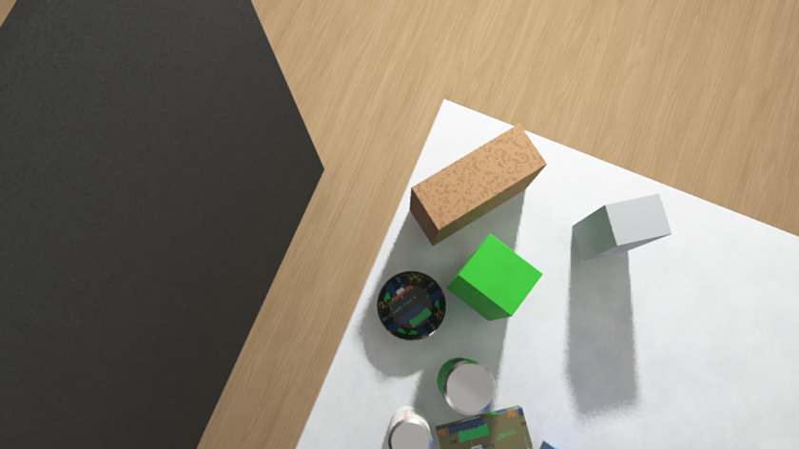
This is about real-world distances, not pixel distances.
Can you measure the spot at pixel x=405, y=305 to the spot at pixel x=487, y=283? 0.197m
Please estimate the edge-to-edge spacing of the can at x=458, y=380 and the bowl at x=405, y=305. 0.045m
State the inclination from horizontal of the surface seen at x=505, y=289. 0°
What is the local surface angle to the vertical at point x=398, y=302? 90°
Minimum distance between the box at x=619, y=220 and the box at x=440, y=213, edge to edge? 0.089m
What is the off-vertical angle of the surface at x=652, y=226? 90°
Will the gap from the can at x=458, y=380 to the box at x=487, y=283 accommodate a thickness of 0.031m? yes
